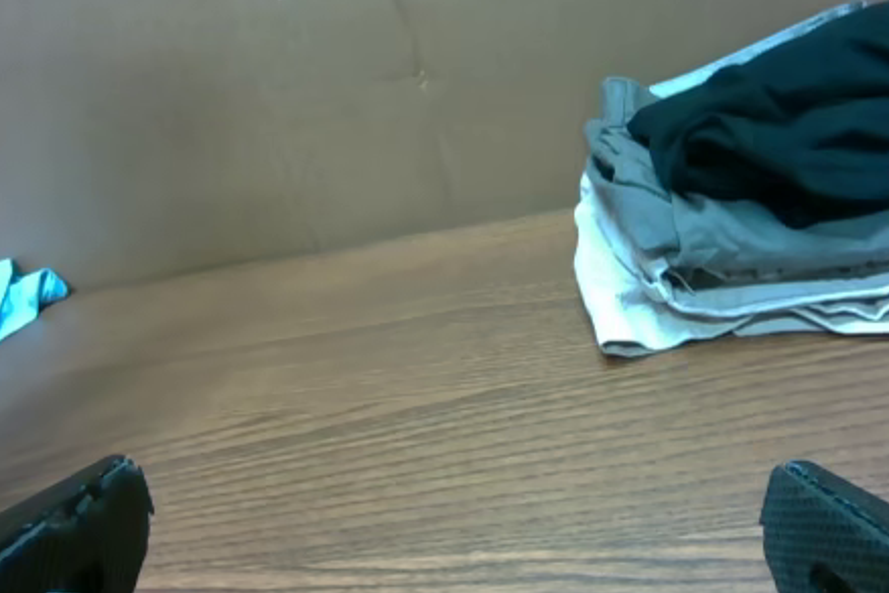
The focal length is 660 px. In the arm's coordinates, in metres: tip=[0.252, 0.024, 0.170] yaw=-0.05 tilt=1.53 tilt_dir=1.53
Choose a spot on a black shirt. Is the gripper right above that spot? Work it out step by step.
Black shirt: at (867, 114)
Where the gripper would land: below the picture
Error right in the picture ≈ 0.230 m
Error up in the picture ≈ 0.312 m
Picture right, in the arm's axes = (cos(yaw), sin(yaw)) = (cos(-0.05), sin(-0.05)) = (0.999, -0.050)
Picture up, in the arm's axes = (-sin(yaw), cos(yaw)) = (0.050, 0.999)
Move = error right × picture right + error up × picture up = 0.230 × (0.999, -0.050) + 0.312 × (0.050, 0.999) = (0.245, 0.300) m
New position = tip + move = (0.252, 0.024) + (0.245, 0.300) = (0.497, 0.324) m
Distance to move = √(0.245² + 0.300²) = 0.387 m
Lined up (within 0.02 m)? 0.387 ≥ 0.02, so no
